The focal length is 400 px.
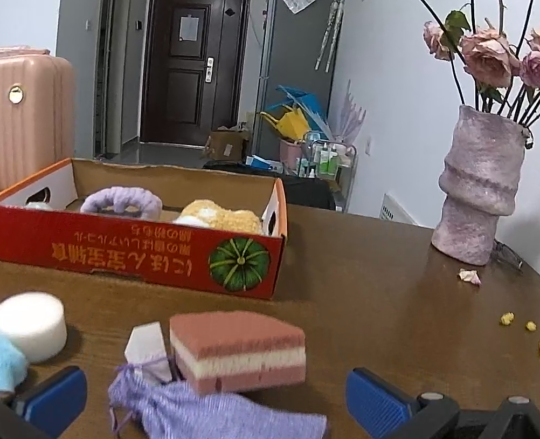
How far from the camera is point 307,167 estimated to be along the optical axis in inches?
89.46

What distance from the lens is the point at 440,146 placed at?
117.9cm

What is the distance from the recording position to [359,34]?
88.52 inches

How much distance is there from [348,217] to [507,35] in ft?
2.125

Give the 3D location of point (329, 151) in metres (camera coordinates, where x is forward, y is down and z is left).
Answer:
(1.995, -0.343, -0.299)

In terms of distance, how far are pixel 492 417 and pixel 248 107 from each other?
4.867m

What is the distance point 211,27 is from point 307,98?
2499mm

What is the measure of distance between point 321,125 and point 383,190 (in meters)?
0.879

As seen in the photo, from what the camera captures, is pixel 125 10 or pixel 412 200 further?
pixel 125 10

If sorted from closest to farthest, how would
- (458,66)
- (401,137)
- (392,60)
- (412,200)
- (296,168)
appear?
(458,66)
(412,200)
(401,137)
(392,60)
(296,168)

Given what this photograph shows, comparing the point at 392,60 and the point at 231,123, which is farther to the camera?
the point at 231,123

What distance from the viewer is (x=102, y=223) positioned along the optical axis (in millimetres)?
365

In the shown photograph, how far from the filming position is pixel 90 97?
317.6 cm

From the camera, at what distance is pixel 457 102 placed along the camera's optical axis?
42.38 inches

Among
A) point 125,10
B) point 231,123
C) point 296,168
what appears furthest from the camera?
point 231,123

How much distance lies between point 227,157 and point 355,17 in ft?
7.651

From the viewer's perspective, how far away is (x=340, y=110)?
2627 mm

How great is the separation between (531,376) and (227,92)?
4.696 metres

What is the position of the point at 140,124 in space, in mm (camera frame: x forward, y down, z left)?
(4698, -1204, 1561)

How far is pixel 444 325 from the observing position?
1.339 ft

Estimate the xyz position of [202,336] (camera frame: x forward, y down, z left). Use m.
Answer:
(0.232, 0.070, 0.040)

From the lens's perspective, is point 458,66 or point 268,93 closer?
point 458,66

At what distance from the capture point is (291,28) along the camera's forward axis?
2.818 m
